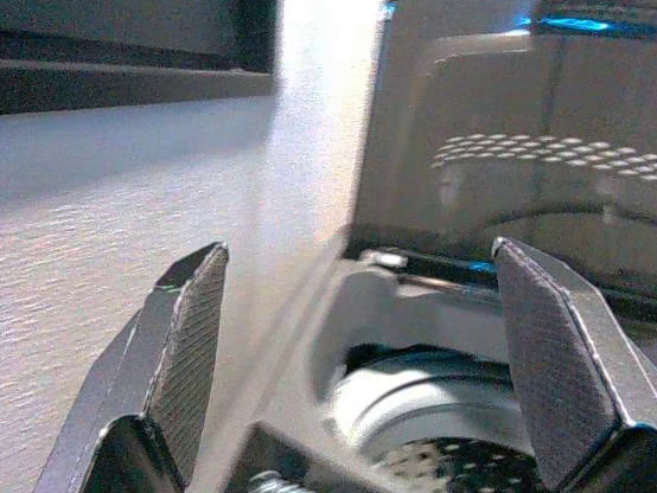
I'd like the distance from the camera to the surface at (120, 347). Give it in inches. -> It's about 2.9 in away.
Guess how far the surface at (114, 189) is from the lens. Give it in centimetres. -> About 34.3 cm.
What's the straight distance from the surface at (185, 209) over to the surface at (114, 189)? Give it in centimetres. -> About 11.5 cm.
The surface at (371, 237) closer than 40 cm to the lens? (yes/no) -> no
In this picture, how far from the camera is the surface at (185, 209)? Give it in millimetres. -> 456 mm.
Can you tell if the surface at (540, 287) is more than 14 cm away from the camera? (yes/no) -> no
